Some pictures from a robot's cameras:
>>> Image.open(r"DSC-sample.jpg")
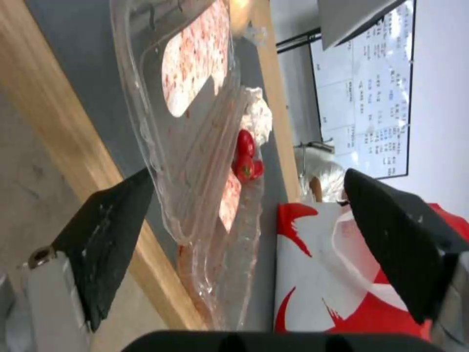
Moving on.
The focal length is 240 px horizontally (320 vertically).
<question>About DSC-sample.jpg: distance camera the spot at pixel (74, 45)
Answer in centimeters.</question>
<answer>Approx. 12.4 cm</answer>
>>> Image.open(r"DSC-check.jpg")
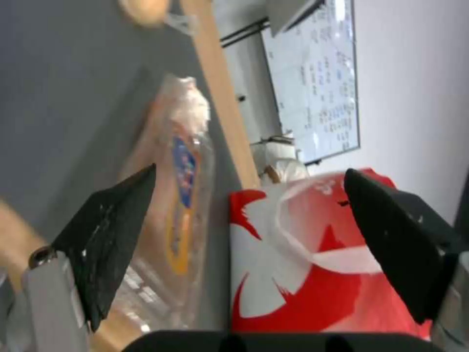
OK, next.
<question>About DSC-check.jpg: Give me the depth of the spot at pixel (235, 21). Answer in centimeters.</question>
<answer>Approx. 276.5 cm</answer>
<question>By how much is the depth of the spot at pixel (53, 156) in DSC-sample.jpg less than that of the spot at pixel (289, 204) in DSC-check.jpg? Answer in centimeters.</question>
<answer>26.8 cm</answer>
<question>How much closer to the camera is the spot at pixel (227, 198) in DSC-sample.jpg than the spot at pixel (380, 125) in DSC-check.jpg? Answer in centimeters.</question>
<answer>274.3 cm</answer>
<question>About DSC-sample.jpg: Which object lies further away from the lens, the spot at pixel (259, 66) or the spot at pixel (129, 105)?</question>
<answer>The spot at pixel (259, 66)</answer>
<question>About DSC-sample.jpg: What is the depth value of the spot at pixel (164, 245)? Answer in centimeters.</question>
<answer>Approx. 17.7 cm</answer>
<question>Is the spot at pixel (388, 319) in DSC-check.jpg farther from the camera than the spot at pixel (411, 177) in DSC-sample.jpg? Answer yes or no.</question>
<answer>No</answer>
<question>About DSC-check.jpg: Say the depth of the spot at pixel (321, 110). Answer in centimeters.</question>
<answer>Approx. 303.3 cm</answer>
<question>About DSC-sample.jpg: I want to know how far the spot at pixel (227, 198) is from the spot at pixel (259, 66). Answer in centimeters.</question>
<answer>Approx. 30.2 cm</answer>
